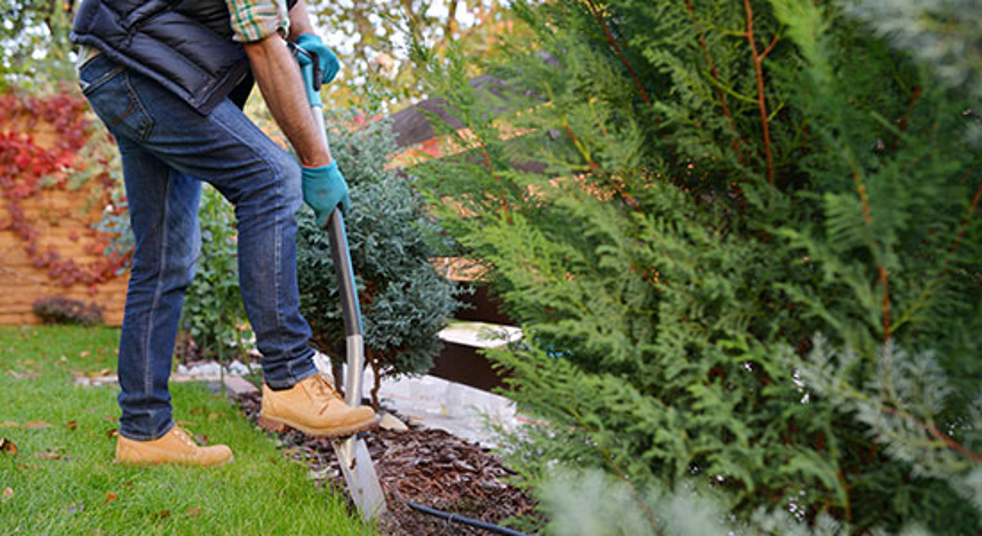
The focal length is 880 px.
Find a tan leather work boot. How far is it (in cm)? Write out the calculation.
Pixel: (170, 451)
Edge pixels: (116, 449), (231, 452)
Apparent size = sqrt((231 - 116)**2 + (452 - 449)**2) = 115 px
Physical size ~ 31.3 cm
Depth = focal length * physical size / apparent size = 880 * 31.3 / 115 = 239.5 cm
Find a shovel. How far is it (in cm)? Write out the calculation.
Pixel: (352, 340)
Edge pixels: (309, 54), (370, 519)
Apparent size = sqrt((370 - 309)**2 + (519 - 54)**2) = 469 px
Physical size ~ 113.4 cm
Depth = focal length * physical size / apparent size = 880 * 113.4 / 469 = 212.8 cm
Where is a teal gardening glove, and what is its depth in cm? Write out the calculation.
Pixel: (325, 192)
Edge pixels: (316, 168), (325, 226)
Apparent size = sqrt((325 - 316)**2 + (226 - 168)**2) = 59 px
Physical size ~ 14.3 cm
Depth = focal length * physical size / apparent size = 880 * 14.3 / 59 = 213.3 cm
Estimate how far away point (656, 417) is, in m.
1.358
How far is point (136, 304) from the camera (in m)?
2.372
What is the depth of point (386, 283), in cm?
300.0
